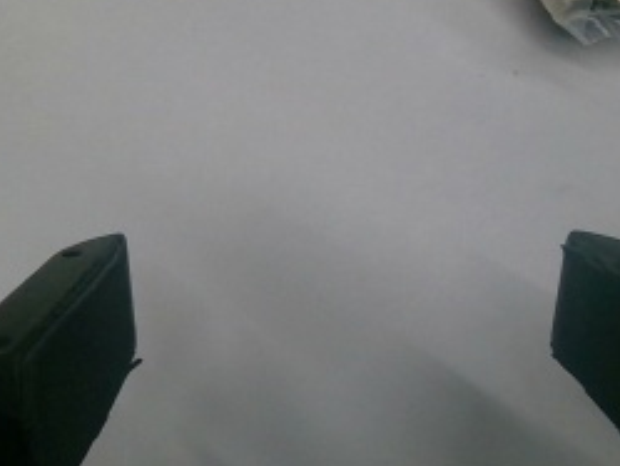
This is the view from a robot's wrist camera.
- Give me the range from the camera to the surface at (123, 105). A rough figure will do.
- 0.16 metres
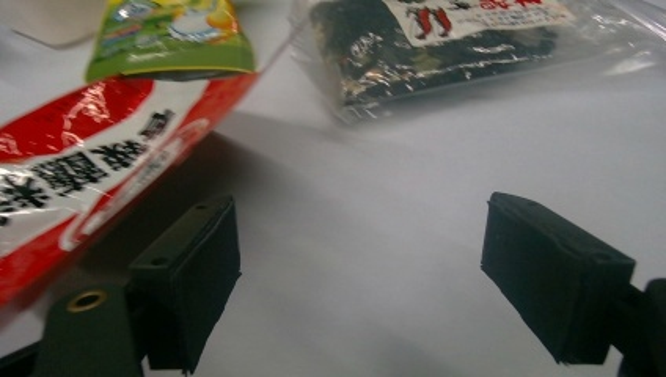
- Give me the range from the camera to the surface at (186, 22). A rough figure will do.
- 0.27 metres
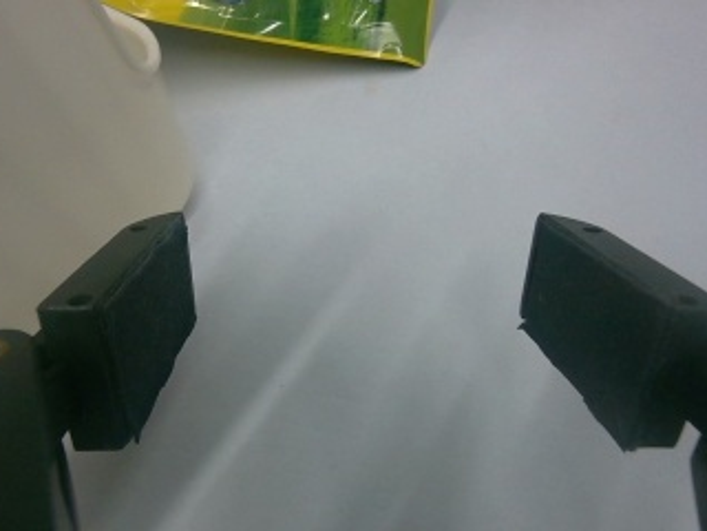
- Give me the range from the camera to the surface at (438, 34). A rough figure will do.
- 0.20 metres
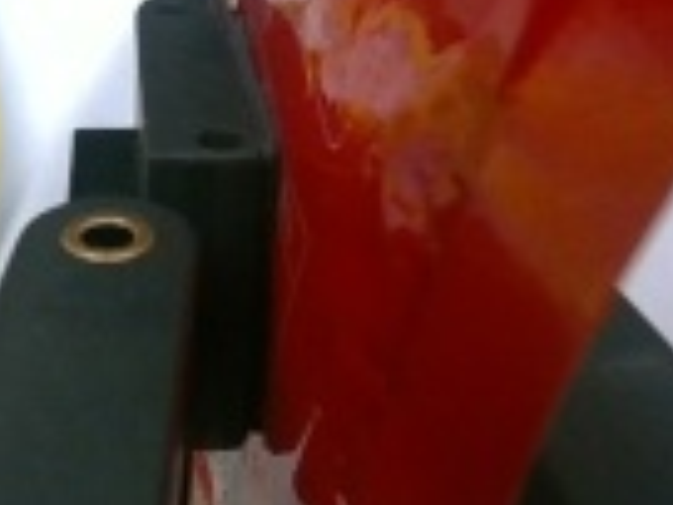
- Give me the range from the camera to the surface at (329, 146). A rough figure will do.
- 0.08 metres
